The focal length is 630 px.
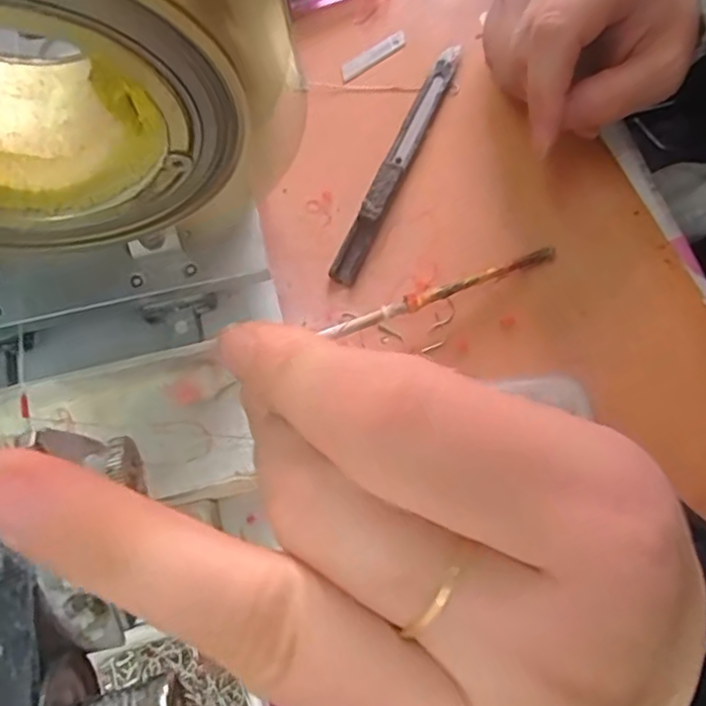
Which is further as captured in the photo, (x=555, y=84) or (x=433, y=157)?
(x=433, y=157)

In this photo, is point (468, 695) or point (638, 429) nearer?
point (468, 695)

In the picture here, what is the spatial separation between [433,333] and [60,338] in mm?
152

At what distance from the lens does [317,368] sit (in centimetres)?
10.2

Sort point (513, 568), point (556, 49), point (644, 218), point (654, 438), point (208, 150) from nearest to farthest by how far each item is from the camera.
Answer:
point (513, 568)
point (208, 150)
point (556, 49)
point (654, 438)
point (644, 218)

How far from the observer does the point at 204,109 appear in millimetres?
135

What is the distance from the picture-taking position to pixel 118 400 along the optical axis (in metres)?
0.238

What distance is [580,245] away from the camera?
0.280m

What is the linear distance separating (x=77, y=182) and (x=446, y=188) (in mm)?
178

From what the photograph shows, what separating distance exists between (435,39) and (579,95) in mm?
103

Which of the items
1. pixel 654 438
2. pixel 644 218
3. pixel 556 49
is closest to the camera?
pixel 556 49

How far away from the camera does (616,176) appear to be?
28.9 centimetres

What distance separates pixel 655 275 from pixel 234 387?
0.188 m

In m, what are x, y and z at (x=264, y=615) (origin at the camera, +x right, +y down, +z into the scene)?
(-0.013, 0.038, 0.094)

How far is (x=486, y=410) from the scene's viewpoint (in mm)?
97

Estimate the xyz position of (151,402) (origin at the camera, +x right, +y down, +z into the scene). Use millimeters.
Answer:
(-76, 18, 239)

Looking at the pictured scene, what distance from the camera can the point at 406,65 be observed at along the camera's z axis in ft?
1.017

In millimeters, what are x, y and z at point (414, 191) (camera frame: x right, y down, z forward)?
(29, -75, 287)

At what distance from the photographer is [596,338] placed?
10.49 inches

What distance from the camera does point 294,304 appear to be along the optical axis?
274 mm

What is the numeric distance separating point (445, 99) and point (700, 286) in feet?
0.484

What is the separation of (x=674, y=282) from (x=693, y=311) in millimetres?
15

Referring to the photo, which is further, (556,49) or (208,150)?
(556,49)
